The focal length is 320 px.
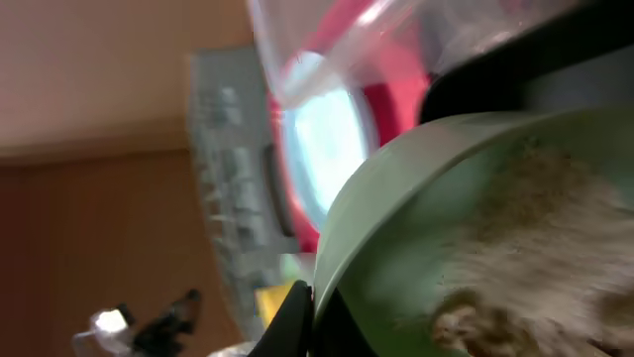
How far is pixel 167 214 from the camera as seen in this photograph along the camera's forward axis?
3.640ft

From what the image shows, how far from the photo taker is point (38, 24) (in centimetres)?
50.4

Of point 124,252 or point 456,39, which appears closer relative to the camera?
point 456,39

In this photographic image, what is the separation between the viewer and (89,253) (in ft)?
3.361

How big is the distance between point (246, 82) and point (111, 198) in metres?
0.834

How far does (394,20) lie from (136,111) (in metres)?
0.839

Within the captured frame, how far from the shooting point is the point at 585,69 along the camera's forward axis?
0.122 metres

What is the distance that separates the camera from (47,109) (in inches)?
29.33

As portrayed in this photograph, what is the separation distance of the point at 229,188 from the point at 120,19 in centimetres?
35.1

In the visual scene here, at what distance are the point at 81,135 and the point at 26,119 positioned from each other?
144 millimetres

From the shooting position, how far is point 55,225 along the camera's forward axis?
1002 mm

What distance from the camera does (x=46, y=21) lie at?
50.1 cm

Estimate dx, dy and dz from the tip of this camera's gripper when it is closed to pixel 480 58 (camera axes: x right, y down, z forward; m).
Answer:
(0.070, -0.085, 0.039)

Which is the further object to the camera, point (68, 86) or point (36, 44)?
point (68, 86)

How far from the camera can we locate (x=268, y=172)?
1.623ft

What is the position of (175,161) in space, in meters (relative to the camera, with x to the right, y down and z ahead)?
(-0.490, -0.058, 1.137)

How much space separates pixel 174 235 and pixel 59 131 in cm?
45.7

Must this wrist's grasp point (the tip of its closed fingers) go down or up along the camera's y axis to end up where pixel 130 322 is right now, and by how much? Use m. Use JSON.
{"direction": "down", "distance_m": 0.194}

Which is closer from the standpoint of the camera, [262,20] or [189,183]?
[262,20]

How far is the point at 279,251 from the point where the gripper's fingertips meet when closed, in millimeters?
404

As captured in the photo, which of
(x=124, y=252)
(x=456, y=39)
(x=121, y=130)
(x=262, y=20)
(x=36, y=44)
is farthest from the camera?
(x=124, y=252)

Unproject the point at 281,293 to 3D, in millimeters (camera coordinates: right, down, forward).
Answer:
(-40, 144, 402)

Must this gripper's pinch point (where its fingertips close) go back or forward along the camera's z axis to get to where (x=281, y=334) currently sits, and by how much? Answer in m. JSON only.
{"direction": "back", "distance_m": 0.033}

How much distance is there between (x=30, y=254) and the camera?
3.183 ft

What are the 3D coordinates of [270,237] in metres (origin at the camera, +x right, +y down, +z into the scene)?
(-0.065, 0.090, 0.487)

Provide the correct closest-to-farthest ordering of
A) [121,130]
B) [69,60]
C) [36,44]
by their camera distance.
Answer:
[36,44], [69,60], [121,130]
